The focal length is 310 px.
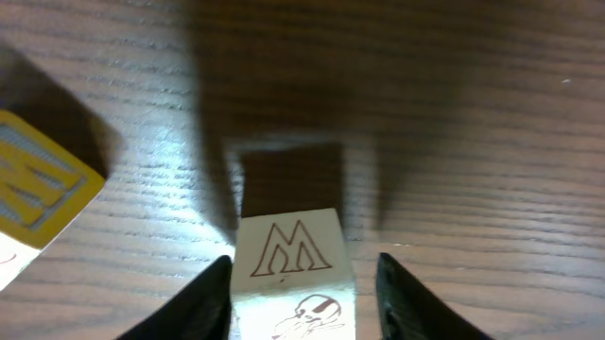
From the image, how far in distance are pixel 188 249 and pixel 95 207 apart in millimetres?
32

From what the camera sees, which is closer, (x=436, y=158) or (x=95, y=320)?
(x=436, y=158)

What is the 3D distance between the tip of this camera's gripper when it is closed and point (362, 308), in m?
0.045

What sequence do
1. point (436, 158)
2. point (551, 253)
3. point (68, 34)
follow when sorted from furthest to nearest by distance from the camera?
point (551, 253) > point (436, 158) > point (68, 34)

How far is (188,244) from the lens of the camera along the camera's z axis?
0.103 meters

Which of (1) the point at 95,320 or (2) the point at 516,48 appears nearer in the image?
(2) the point at 516,48

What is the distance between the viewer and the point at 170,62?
0.246ft

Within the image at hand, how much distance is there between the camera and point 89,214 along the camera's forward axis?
0.095 meters

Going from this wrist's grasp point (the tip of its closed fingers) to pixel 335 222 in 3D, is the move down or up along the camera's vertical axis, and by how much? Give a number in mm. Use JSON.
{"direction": "up", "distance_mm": 19}

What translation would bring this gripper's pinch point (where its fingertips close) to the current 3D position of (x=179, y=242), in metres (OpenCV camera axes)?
(-0.040, -0.010, 0.008)

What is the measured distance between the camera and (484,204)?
0.340 ft

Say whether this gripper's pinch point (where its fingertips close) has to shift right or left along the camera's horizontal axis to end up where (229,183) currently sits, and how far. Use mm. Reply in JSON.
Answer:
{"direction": "left", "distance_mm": 21}

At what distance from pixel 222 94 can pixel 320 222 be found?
0.046 m

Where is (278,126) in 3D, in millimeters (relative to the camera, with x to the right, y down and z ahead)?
(-6, -12, 85)

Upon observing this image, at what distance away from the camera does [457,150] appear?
0.304ft

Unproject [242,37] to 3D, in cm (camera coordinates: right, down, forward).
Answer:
(-1.4, -3.2, 7.4)

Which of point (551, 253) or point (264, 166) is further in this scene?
point (551, 253)

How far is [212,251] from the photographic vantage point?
106 millimetres

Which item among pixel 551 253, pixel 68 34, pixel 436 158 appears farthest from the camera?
pixel 551 253

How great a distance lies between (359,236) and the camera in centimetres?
10.7

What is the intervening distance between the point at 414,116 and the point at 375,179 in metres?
0.022

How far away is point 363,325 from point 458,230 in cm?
5.7

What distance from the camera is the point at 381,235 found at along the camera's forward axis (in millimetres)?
107

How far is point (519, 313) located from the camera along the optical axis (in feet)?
0.438

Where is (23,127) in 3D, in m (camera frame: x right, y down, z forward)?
(-0.069, -0.010, 0.076)

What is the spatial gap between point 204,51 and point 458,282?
12.3cm

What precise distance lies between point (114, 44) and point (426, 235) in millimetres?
110
